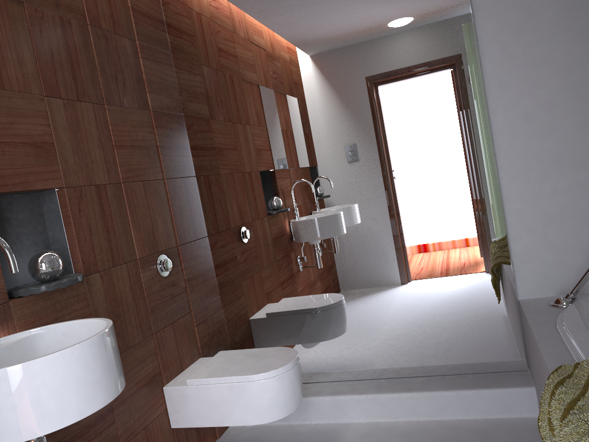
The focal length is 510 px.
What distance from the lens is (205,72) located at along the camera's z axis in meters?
2.56

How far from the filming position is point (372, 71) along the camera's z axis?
2315mm

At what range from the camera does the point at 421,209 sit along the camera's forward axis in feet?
7.62

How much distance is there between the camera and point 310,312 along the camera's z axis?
2.55m

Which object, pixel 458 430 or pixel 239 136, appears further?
pixel 239 136

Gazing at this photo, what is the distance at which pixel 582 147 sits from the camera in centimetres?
212

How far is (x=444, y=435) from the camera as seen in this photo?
2.12 meters

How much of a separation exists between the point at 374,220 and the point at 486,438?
1022mm

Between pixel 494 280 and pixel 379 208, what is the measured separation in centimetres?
60

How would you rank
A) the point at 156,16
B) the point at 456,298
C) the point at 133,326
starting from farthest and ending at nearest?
the point at 156,16
the point at 456,298
the point at 133,326

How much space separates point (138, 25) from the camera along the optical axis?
235 centimetres

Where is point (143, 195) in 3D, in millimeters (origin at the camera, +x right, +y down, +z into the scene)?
(-649, -108, 2192)

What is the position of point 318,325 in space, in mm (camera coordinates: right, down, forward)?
(119, 521, 2545)

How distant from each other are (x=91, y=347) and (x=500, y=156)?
180 cm

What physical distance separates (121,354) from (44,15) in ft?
4.12

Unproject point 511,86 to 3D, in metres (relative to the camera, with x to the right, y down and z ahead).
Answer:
(0.92, -0.57, 2.17)

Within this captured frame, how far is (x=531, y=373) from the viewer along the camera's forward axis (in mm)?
2196

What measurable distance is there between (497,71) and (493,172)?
16.9 inches

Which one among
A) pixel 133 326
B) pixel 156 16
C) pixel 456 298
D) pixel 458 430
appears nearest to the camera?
pixel 133 326

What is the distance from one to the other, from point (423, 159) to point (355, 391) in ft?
3.69

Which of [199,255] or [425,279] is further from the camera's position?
[199,255]

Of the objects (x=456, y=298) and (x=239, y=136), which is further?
(x=239, y=136)

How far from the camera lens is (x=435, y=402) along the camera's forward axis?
88.7 inches
